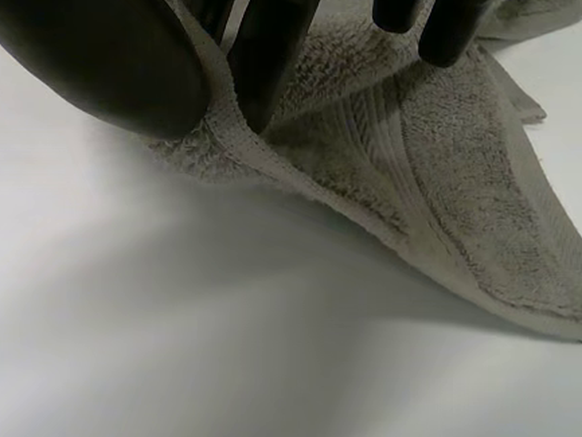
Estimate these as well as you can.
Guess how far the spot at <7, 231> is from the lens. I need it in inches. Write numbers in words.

nine inches

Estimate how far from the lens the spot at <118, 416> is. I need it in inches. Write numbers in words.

eight inches

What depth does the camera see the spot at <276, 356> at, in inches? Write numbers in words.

eight inches

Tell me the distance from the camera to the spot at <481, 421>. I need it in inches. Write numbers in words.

nine inches

